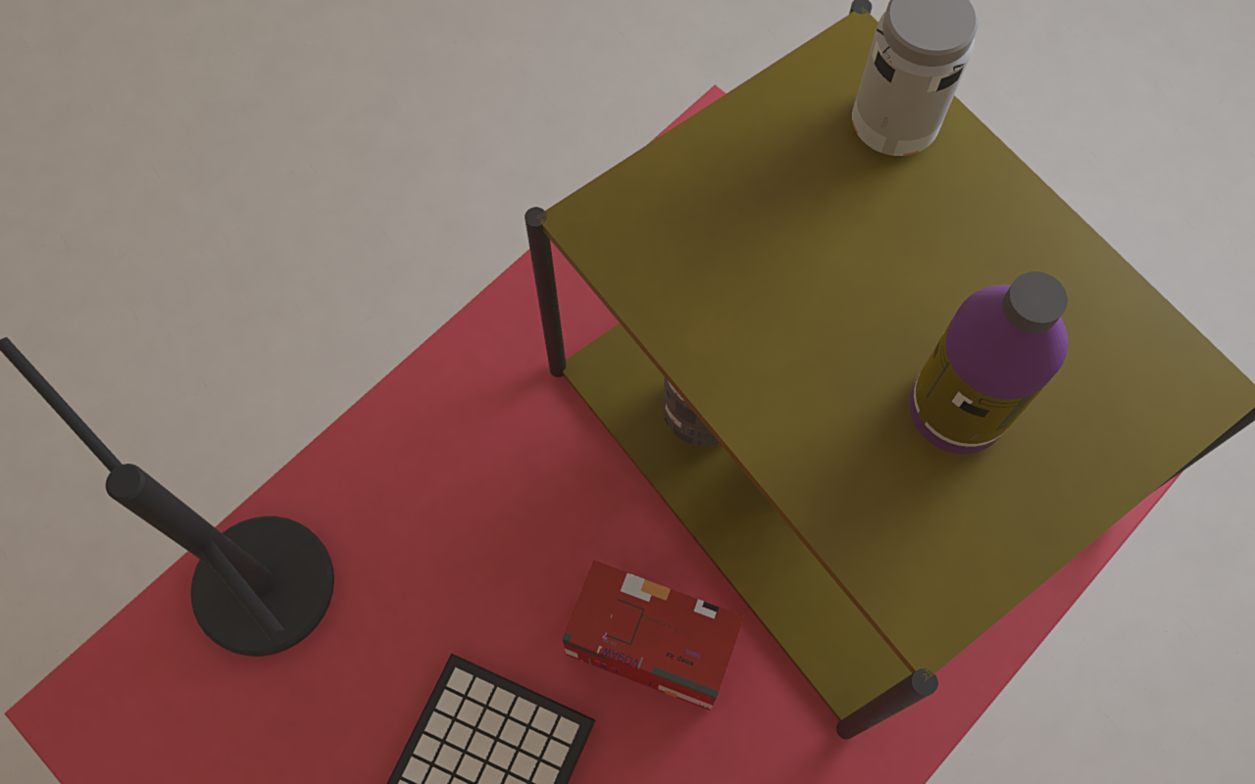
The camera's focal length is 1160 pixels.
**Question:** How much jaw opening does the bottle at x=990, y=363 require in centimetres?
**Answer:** about 6.2cm

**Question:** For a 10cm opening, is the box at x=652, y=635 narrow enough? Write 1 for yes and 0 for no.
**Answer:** 1

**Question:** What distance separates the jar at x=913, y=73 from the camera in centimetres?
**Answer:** about 73.5cm

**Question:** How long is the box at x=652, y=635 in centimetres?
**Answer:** about 12.5cm

